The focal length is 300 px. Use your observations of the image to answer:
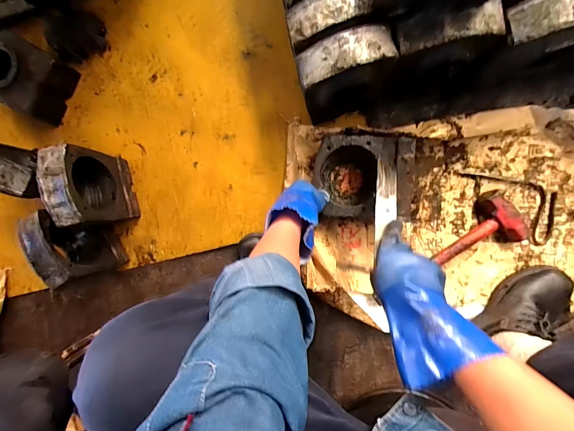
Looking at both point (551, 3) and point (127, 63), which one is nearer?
point (551, 3)

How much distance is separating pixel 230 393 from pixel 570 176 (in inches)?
29.52

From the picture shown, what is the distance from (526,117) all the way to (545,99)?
82 mm

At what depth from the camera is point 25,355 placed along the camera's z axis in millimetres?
491

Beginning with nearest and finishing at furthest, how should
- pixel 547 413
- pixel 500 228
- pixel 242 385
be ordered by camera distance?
pixel 242 385, pixel 547 413, pixel 500 228

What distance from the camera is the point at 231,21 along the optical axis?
2.196 feet

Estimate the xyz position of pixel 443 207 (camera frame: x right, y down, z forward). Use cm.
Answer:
(33.0, -1.6, 64.1)

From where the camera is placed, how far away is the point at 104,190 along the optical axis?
0.685 m

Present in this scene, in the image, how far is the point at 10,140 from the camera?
74.6 cm

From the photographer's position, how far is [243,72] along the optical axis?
2.230 feet

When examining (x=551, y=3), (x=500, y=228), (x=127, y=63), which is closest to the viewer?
(x=551, y=3)

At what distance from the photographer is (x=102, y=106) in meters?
0.712

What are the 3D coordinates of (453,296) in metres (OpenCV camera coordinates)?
(0.352, 0.172, 0.640)

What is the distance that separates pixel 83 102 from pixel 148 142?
0.187m

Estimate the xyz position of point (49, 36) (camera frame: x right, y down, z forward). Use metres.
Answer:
(-0.540, -0.406, 0.661)

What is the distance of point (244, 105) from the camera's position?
0.685 m

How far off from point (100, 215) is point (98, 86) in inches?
12.80

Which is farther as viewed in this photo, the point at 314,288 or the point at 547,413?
the point at 314,288

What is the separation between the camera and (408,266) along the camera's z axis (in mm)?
405

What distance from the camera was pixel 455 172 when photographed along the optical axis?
641 millimetres

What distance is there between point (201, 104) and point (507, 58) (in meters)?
0.602

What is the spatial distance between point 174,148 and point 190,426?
646 millimetres

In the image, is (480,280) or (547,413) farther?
(480,280)
